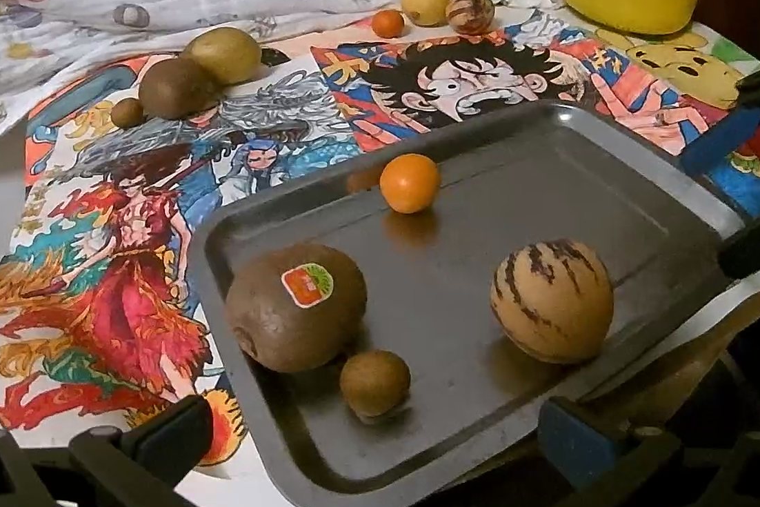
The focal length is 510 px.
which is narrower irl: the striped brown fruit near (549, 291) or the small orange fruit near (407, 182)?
the small orange fruit
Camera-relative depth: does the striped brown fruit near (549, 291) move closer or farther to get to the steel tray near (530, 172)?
farther
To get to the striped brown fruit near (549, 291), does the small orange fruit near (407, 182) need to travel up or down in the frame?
down
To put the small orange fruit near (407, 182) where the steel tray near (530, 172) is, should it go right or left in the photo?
right
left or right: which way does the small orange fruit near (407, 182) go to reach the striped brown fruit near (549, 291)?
right
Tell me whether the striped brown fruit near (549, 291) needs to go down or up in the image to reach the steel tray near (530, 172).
up
